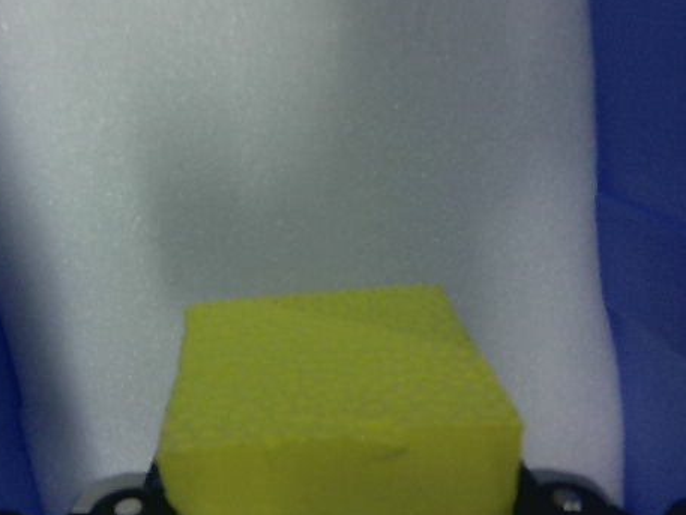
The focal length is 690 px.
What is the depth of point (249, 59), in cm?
20.5
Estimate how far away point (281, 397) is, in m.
0.12
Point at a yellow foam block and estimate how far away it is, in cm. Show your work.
Pixel: (344, 416)
Edges: (167, 415), (515, 415)
Size in the image = 515 - 167 = 348 px
Physical size ~ 5.8 cm
Depth = focal length * physical size / size in the image = 690 * 5.8 / 348 = 11.5 cm
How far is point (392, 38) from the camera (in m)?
0.20
